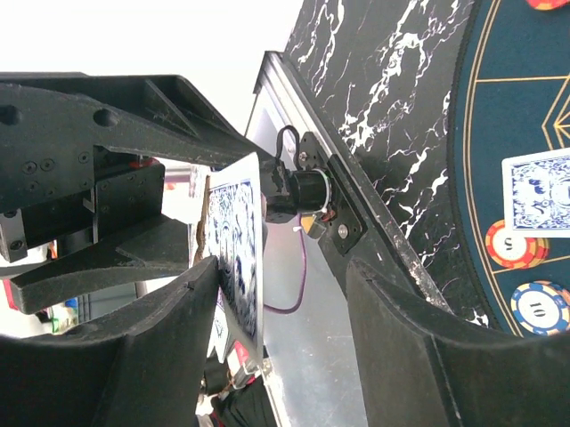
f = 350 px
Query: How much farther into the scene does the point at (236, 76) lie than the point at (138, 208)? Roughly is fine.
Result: The point at (236, 76) is more remote from the camera than the point at (138, 208) by 47 cm.
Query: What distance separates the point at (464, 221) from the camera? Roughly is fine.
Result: The distance between the lens and the point at (464, 221) is 33 cm.
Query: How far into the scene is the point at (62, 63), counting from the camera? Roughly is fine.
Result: The camera sees the point at (62, 63) at a depth of 55 cm.
